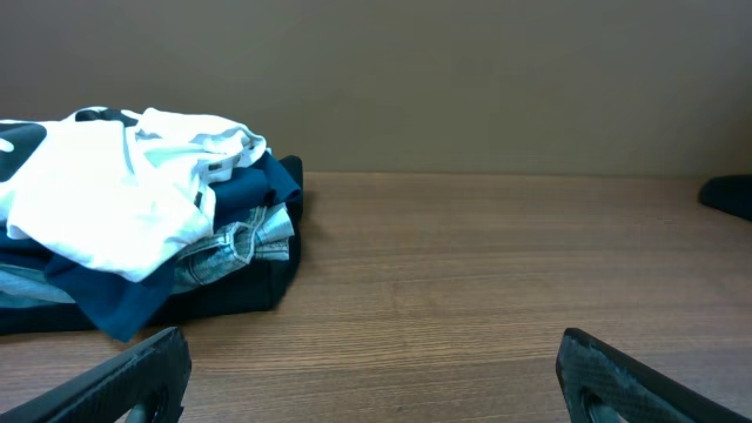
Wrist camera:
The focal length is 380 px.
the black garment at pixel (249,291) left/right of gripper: Left
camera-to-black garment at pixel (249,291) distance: 33 centimeters
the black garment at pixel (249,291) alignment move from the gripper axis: 11 centimeters to the left; 14 centimeters down
